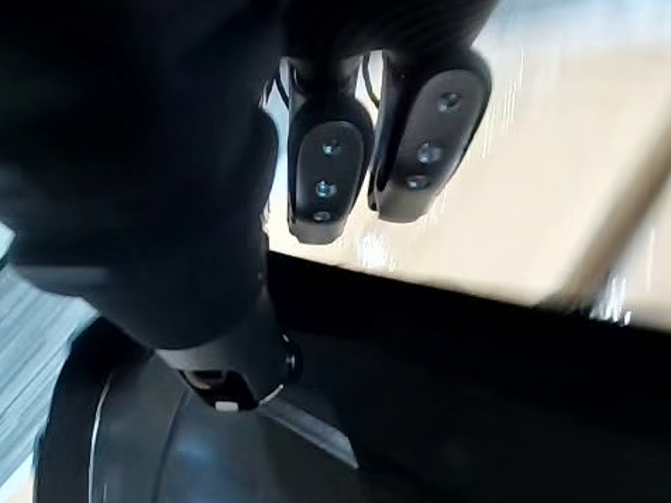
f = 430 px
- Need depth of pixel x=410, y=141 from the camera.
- 9.7 centimeters
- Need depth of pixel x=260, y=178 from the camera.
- 7.0 centimeters
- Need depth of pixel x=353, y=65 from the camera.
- 8.0 centimeters
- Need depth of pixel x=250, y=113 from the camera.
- 6.0 centimeters
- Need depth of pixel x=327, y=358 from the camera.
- 16.0 centimeters
